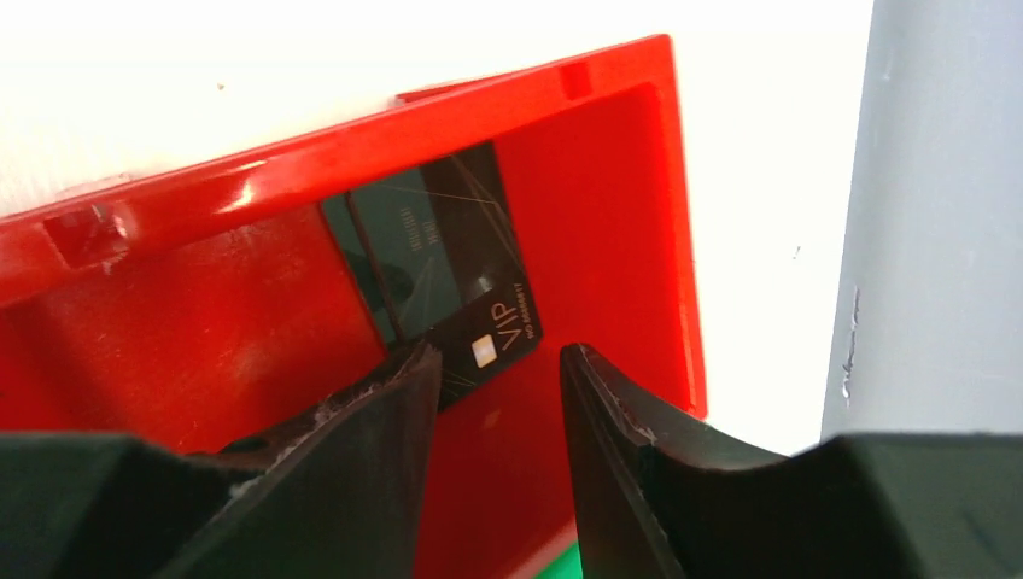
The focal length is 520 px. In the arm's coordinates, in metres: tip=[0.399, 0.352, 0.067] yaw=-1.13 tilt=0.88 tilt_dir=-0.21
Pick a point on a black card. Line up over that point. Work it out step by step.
Black card: at (446, 259)
Going straight down, the gripper lands at: (427, 317)
Gap right in the image ≈ 0.008 m
Gap up in the image ≈ 0.019 m
Image right, in the arm's axes = (cos(yaw), sin(yaw)) = (cos(-1.13), sin(-1.13)) = (0.427, -0.904)
Image up, in the arm's axes = (-sin(yaw), cos(yaw)) = (0.904, 0.427)
Move = gap right × image right + gap up × image up = 0.008 × (0.427, -0.904) + 0.019 × (0.904, 0.427) = (0.021, 0.001) m
Target = tip + move = (0.399, 0.352) + (0.021, 0.001) = (0.420, 0.353) m
Length of the move = √(0.021² + 0.001²) = 0.021 m
Lined up to begin with (within 0.02 m)? 0.021 ≥ 0.02, so no
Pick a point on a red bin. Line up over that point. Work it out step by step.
Red bin: at (217, 326)
Going straight down, the gripper lands at: (427, 317)
Gap right in the image ≈ -0.064 m
Gap up in the image ≈ 0.006 m
Image right, in the arm's axes = (cos(yaw), sin(yaw)) = (cos(-1.13), sin(-1.13)) = (0.427, -0.904)
Image up, in the arm's axes = (-sin(yaw), cos(yaw)) = (0.904, 0.427)
Move = gap right × image right + gap up × image up = -0.064 × (0.427, -0.904) + 0.006 × (0.904, 0.427) = (-0.022, 0.060) m
Target = tip + move = (0.399, 0.352) + (-0.022, 0.060) = (0.377, 0.412) m
Length of the move = √((-0.022)² + 0.060²) = 0.064 m
Lined up to begin with (within 0.02 m)? 0.064 ≥ 0.02, so no
